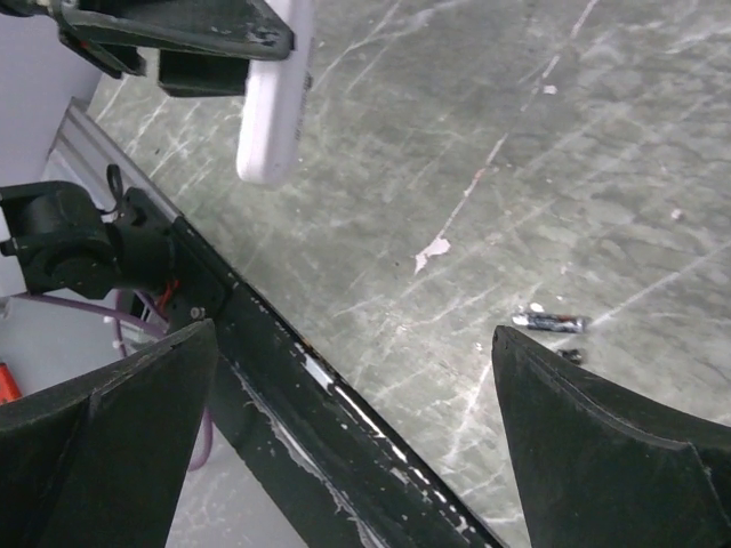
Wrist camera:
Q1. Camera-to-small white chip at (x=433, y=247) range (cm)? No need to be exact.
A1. Around 36 centimeters.

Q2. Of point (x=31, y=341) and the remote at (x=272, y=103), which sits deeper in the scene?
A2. Point (x=31, y=341).

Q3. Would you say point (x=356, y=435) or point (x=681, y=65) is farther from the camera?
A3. Point (x=356, y=435).

